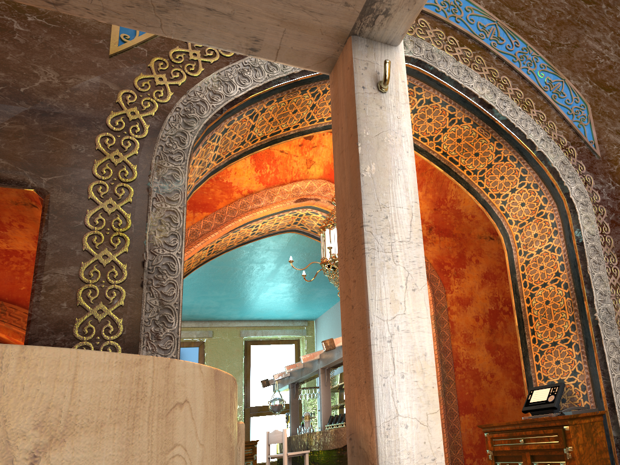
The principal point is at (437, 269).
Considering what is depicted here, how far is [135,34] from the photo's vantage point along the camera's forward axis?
12.1 feet

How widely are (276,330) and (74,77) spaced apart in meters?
11.6

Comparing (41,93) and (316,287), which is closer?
(41,93)

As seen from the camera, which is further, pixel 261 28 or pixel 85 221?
pixel 85 221

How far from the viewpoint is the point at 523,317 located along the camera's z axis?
19.3 feet

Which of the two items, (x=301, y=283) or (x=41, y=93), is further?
(x=301, y=283)

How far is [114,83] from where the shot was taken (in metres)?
3.52

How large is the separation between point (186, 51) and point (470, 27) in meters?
2.88

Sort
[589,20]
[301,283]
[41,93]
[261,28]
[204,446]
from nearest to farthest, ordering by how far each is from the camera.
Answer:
[204,446] → [261,28] → [41,93] → [589,20] → [301,283]

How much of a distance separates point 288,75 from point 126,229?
5.84 feet

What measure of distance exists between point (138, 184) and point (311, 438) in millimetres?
6662

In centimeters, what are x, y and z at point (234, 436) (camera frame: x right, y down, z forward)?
(-25, 21, 65)

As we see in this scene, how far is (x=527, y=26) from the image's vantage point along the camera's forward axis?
5959 millimetres

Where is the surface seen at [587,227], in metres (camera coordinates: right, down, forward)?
(1.55, -0.43, 5.24)

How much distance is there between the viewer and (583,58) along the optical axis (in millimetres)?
6320

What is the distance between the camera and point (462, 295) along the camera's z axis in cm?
830

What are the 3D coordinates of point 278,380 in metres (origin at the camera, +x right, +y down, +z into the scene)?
(-3.64, 2.62, 12.18)

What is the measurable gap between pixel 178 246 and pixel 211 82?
1.30 meters

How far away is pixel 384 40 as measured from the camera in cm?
191

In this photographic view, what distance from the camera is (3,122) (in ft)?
10.3

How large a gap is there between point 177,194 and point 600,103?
4.84 m

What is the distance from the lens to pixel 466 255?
8589 millimetres

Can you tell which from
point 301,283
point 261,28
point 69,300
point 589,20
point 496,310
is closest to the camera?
point 261,28
